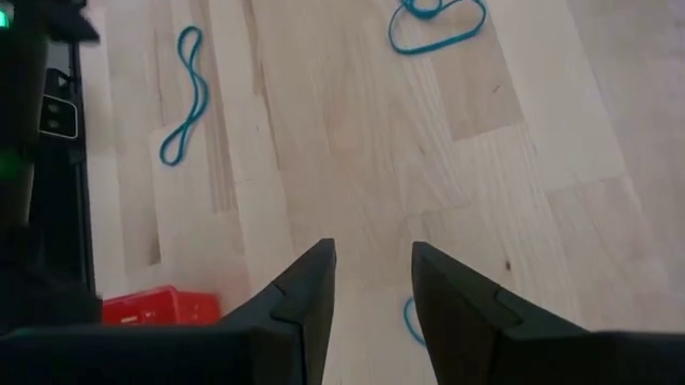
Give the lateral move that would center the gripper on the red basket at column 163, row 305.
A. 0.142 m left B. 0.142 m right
A

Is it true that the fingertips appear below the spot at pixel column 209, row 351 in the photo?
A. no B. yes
A

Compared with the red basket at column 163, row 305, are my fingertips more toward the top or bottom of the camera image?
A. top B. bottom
A

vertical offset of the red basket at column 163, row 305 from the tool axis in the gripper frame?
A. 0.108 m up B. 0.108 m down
B

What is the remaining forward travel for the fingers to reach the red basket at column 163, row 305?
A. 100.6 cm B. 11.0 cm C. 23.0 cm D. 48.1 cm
B

